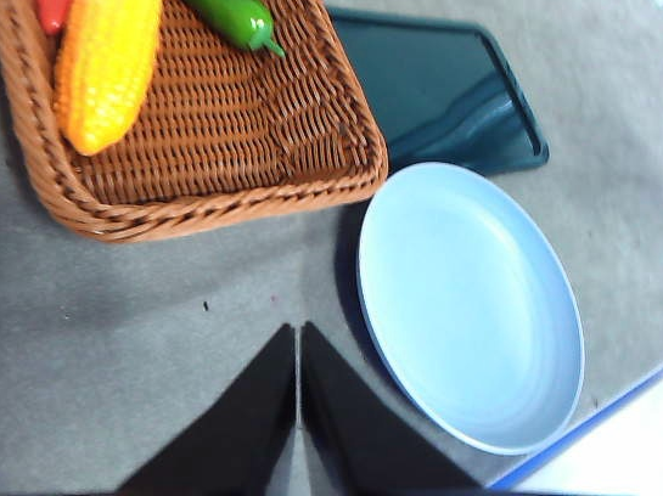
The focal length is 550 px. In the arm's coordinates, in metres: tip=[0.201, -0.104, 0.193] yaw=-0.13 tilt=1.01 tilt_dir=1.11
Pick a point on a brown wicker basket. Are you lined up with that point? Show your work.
Brown wicker basket: pixel (242, 136)
Where the gripper would land, going straight down: (127, 456)
Gap right in the image ≈ 0.037 m
Gap up in the image ≈ 0.186 m
Image right, in the arm's axes = (cos(yaw), sin(yaw)) = (cos(-0.13), sin(-0.13)) = (0.992, -0.130)
Image up, in the arm's axes = (-sin(yaw), cos(yaw)) = (0.130, 0.992)
Move = gap right * image right + gap up * image up = 0.037 * (0.992, -0.130) + 0.186 * (0.130, 0.992) = (0.061, 0.180) m
New position = tip + move = (0.201, -0.104) + (0.061, 0.180) = (0.262, 0.076) m
Distance to move = sqrt(0.061^2 + 0.180^2) = 0.190 m
Lined up (within 0.02 m)? 0.190 >= 0.02, so no
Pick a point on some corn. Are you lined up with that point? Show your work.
Corn: pixel (104, 67)
Where the gripper would land, going straight down: (127, 456)
Gap right in the image ≈ -0.052 m
Gap up in the image ≈ 0.162 m
Image right, in the arm's axes = (cos(yaw), sin(yaw)) = (cos(-0.13), sin(-0.13)) = (0.992, -0.130)
Image up, in the arm's axes = (-sin(yaw), cos(yaw)) = (0.130, 0.992)
Move = gap right * image right + gap up * image up = -0.052 * (0.992, -0.130) + 0.162 * (0.130, 0.992) = (-0.031, 0.167) m
New position = tip + move = (0.201, -0.104) + (-0.031, 0.167) = (0.170, 0.063) m
Distance to move = sqrt((-0.031)^2 + 0.167^2) = 0.170 m
Lined up (within 0.02 m)? 0.170 >= 0.02, so no
